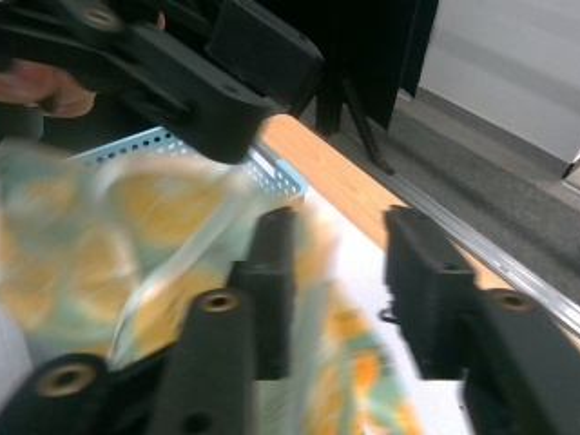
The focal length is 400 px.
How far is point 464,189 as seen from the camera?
146.9cm

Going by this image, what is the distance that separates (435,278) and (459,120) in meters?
1.892

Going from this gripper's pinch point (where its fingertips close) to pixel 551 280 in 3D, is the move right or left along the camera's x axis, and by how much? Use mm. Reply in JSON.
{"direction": "right", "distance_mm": 806}

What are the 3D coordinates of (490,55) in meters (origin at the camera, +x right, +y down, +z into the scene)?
(0.792, -0.641, 1.515)

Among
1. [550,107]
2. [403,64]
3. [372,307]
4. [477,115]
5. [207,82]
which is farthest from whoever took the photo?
[477,115]

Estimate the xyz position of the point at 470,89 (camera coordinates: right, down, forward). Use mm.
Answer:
(778, -551, 1660)

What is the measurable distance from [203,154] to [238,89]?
2.2cm

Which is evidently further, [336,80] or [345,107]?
[345,107]

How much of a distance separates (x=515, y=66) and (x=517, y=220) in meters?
0.595

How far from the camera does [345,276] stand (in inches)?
17.65

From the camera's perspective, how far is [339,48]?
1.440m

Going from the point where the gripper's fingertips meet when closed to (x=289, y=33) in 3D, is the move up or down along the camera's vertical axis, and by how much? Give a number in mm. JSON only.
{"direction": "up", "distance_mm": 73}

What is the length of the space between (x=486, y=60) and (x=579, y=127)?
0.430m

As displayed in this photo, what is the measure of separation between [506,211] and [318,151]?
1058mm

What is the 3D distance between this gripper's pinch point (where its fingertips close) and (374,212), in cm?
44.6

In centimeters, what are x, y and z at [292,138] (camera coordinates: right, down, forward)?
(0.5, -13.1, 65.8)

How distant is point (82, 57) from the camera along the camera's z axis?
105 millimetres

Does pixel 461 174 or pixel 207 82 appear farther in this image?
pixel 461 174

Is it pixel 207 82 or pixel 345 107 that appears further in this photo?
pixel 345 107

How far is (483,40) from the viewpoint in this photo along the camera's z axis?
59.55 inches

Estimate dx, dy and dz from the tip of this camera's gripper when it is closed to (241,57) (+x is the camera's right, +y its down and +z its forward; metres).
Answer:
(-0.031, -0.066, 0.035)

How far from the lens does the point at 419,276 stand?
7.8 centimetres

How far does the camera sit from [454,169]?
1.544 meters

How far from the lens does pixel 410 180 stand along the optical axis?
150.3 centimetres

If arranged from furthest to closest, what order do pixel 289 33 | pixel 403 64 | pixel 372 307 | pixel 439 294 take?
pixel 403 64, pixel 372 307, pixel 289 33, pixel 439 294

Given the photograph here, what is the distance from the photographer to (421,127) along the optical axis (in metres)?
1.732

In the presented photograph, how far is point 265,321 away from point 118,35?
0.084 meters
